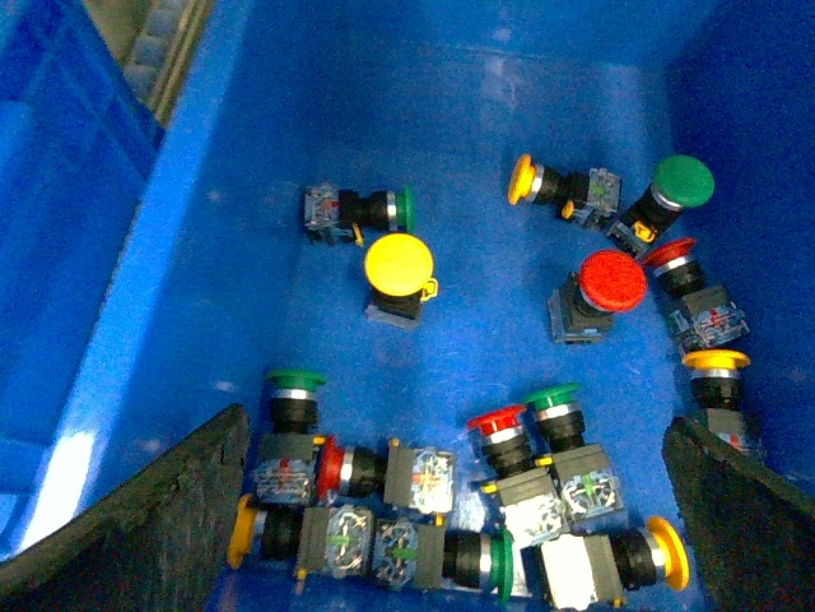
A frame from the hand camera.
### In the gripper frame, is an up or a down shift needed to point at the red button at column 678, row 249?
down

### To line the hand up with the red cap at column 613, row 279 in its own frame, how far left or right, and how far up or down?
right 10.2cm, down 5.3cm

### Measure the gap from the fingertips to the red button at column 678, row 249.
28.1cm

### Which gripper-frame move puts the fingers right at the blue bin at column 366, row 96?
left 4.2cm, up 1.5cm, forward 36.4cm

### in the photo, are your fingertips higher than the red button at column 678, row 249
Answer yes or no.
no

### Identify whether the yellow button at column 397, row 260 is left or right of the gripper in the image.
left

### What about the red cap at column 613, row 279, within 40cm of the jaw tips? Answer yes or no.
yes

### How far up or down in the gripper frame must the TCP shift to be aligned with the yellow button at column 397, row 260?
down 5.0cm

